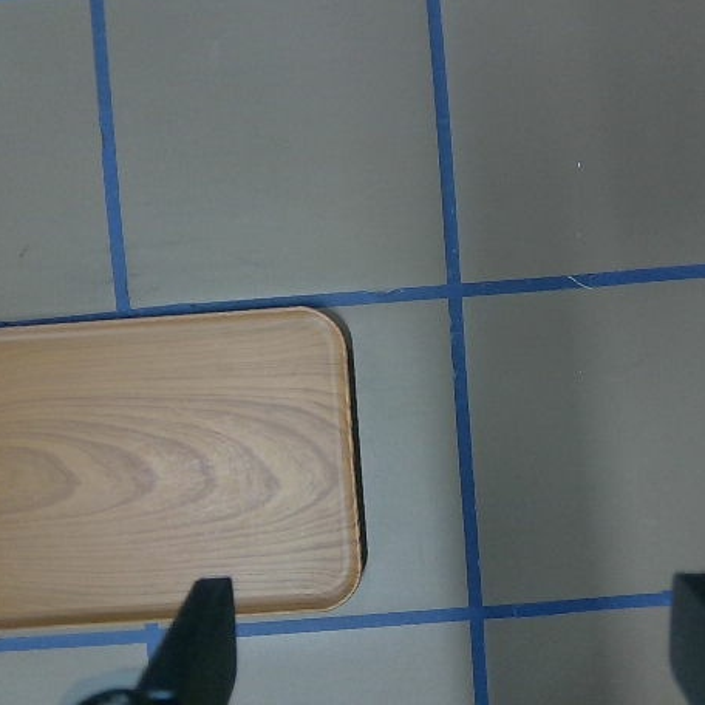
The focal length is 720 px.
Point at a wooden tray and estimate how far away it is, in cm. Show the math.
Position in the image: (118, 461)
Edges: (134, 321), (153, 617)
Size in pixels = sqrt((153 - 134)^2 + (617 - 321)^2) = 297 px
Physical size ≈ 22.2 cm
Depth = focal length * physical size / size in pixels = 720 * 22.2 / 297 = 53.8 cm
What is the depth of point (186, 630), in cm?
12.5
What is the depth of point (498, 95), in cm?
51.9
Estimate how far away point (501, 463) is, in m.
0.530
